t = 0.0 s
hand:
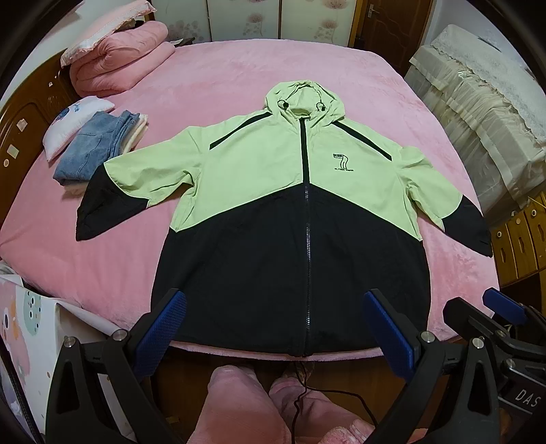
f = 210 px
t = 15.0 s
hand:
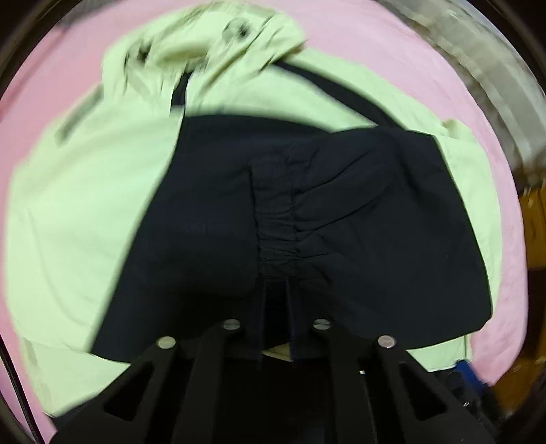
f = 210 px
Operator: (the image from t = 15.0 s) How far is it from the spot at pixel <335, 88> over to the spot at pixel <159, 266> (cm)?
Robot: 23.2 cm
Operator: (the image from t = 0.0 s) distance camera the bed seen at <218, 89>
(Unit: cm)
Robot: 64.6 cm
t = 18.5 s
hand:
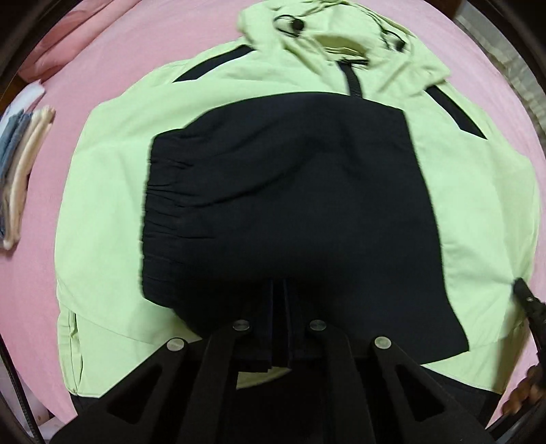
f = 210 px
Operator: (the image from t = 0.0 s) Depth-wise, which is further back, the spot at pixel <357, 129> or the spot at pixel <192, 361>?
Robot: The spot at pixel <192, 361>
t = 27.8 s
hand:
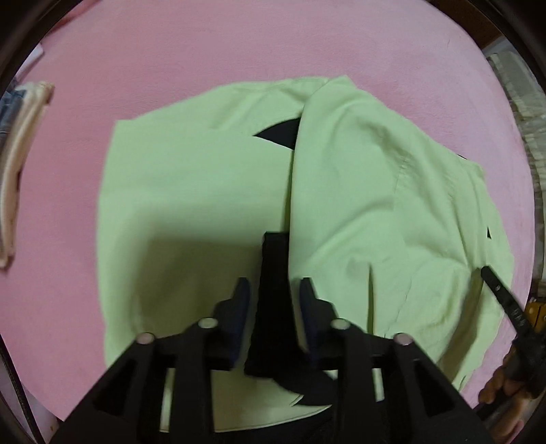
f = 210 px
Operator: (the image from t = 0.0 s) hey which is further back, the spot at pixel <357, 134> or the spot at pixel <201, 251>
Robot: The spot at pixel <357, 134>
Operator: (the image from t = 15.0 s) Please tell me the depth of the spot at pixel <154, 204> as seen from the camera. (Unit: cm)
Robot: 13.3 cm
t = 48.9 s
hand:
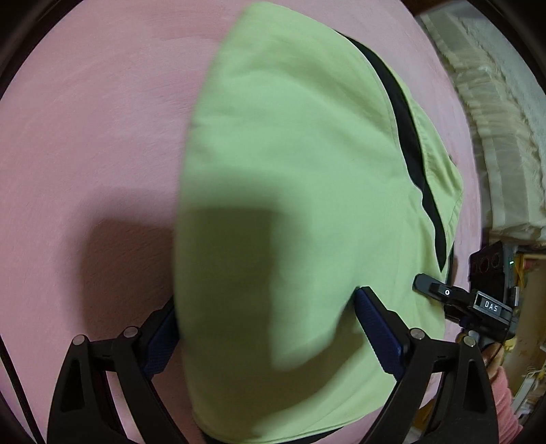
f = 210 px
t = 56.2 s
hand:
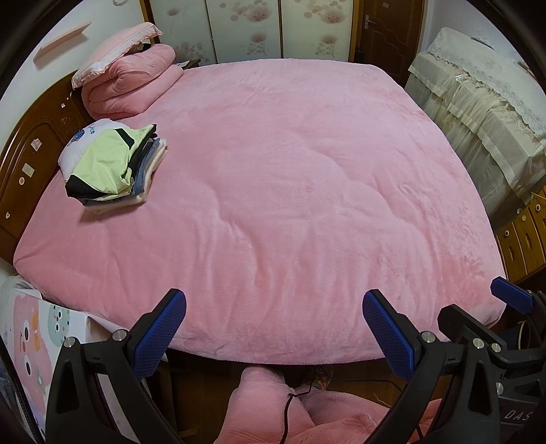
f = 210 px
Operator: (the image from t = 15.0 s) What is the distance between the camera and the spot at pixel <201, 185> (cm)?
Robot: 13.6 cm
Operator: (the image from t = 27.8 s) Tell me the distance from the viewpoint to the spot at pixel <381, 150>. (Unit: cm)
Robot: 18.7 cm
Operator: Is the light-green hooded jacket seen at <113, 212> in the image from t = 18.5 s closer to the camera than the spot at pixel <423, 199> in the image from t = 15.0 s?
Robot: Yes
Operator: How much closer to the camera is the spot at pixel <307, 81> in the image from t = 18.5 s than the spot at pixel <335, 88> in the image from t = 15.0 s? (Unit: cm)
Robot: 3.7 cm
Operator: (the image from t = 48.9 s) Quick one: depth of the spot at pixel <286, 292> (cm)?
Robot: 9.9 cm
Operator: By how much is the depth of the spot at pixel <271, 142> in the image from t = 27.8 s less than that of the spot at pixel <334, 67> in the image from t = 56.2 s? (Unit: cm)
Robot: 95.0 cm
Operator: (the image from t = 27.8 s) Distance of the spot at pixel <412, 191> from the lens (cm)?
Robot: 19.8 cm
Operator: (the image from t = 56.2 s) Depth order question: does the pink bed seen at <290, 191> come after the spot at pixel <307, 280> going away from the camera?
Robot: Yes
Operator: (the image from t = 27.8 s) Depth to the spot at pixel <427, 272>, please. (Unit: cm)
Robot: 20.0 cm
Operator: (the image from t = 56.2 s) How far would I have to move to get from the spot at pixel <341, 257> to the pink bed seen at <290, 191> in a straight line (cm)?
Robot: 21.7 cm
